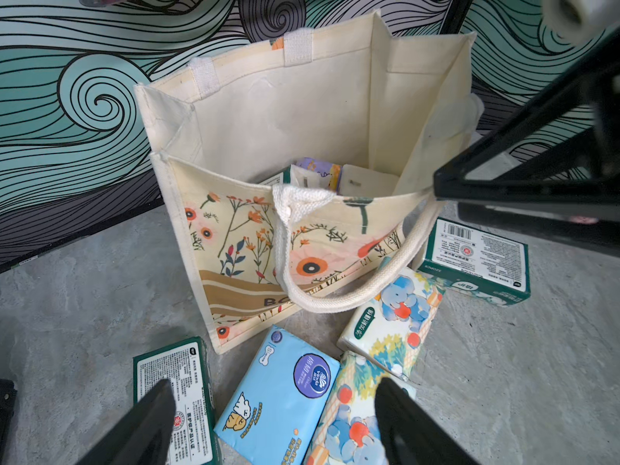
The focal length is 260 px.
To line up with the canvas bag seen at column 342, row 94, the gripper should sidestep right.
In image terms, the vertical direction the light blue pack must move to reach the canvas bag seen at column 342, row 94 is up.
